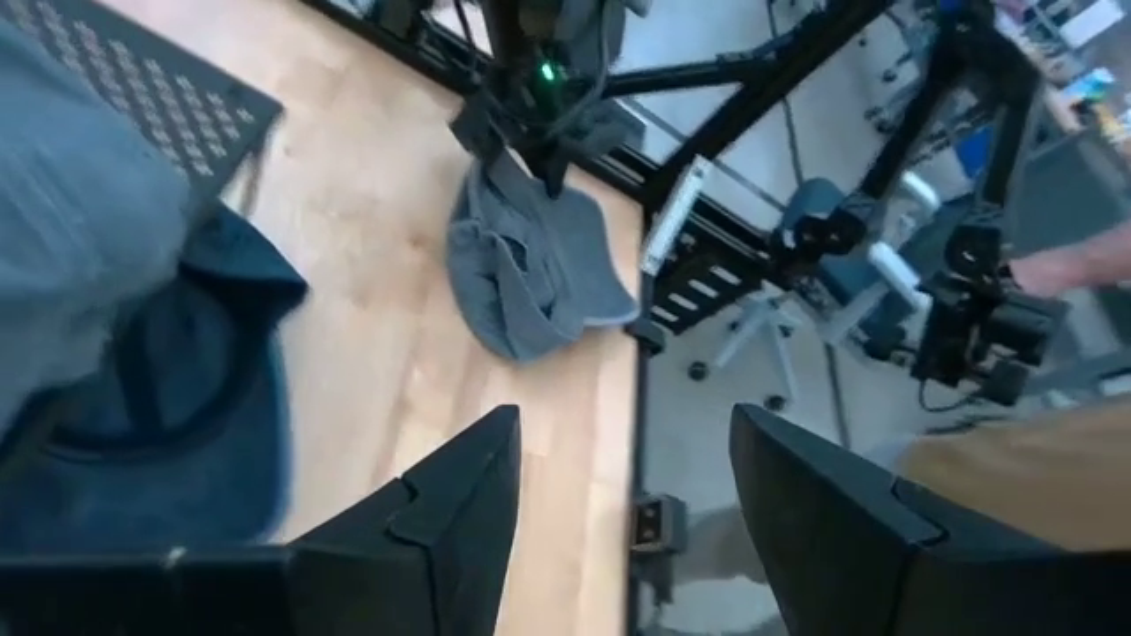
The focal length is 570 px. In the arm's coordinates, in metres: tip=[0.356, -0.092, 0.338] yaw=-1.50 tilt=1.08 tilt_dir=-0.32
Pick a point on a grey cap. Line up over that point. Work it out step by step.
Grey cap: pixel (92, 188)
Spot straight below the gripper: (262, 620)
Gap right in the image ≈ -0.121 m
Gap up in the image ≈ 0.093 m
Image right, in the arm's axes = (cos(yaw), sin(yaw)) = (cos(-1.50), sin(-1.50)) = (0.071, -0.997)
Image up, in the arm's axes = (-sin(yaw), cos(yaw)) = (0.997, 0.071)
Move = gap right × image right + gap up × image up = -0.121 × (0.071, -0.997) + 0.093 × (0.997, 0.071) = (0.084, 0.127) m
New position = tip + move = (0.356, -0.092) + (0.084, 0.127) = (0.440, 0.035) m
Distance to move = √(0.084² + 0.127²) = 0.152 m
Lined up before the move (within 0.02 m)? 0.152 ≥ 0.02, so no
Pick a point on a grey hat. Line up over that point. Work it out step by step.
Grey hat: pixel (539, 290)
Spot straight below the gripper: (262, 620)
Gap right in the image ≈ 0.157 m
Gap up in the image ≈ 0.292 m
Image right, in the arm's axes = (cos(yaw), sin(yaw)) = (cos(-1.50), sin(-1.50)) = (0.071, -0.997)
Image up, in the arm's axes = (-sin(yaw), cos(yaw)) = (0.997, 0.071)
Move = gap right × image right + gap up × image up = 0.157 × (0.071, -0.997) + 0.292 × (0.997, 0.071) = (0.302, -0.136) m
New position = tip + move = (0.356, -0.092) + (0.302, -0.136) = (0.658, -0.228) m
Distance to move = √(0.302² + (-0.136)²) = 0.331 m
Lined up before the move (within 0.02 m)? 0.331 ≥ 0.02, so no
